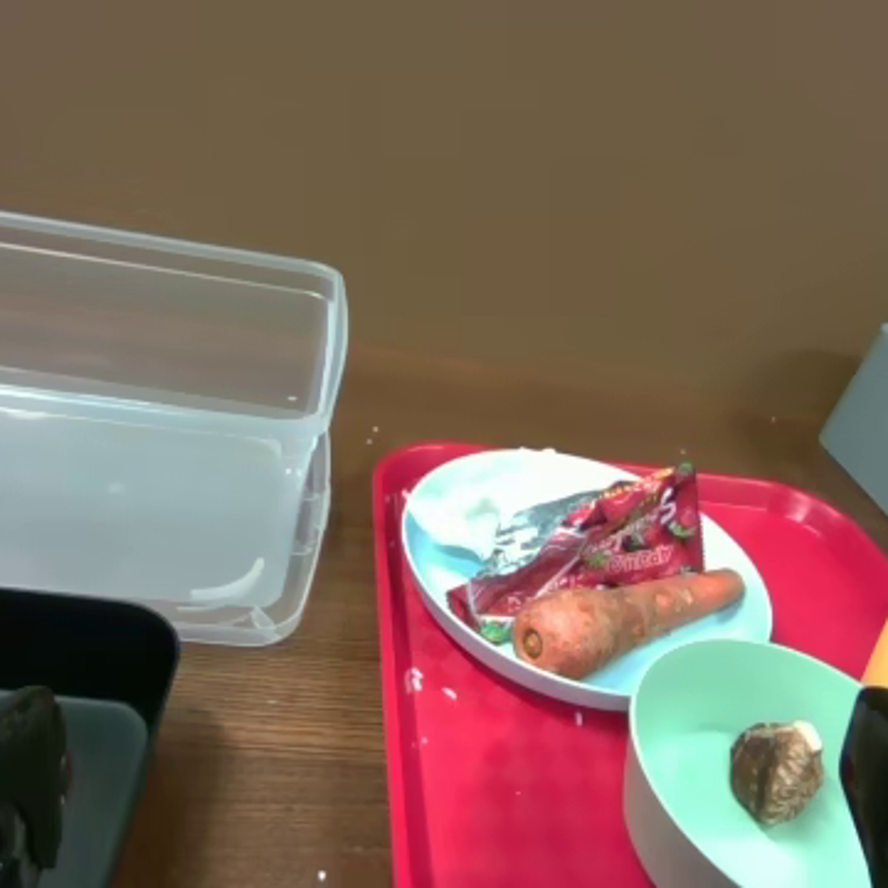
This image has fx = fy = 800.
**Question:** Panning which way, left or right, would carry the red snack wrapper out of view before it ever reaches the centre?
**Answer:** left

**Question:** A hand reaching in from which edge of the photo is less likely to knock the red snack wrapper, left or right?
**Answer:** left

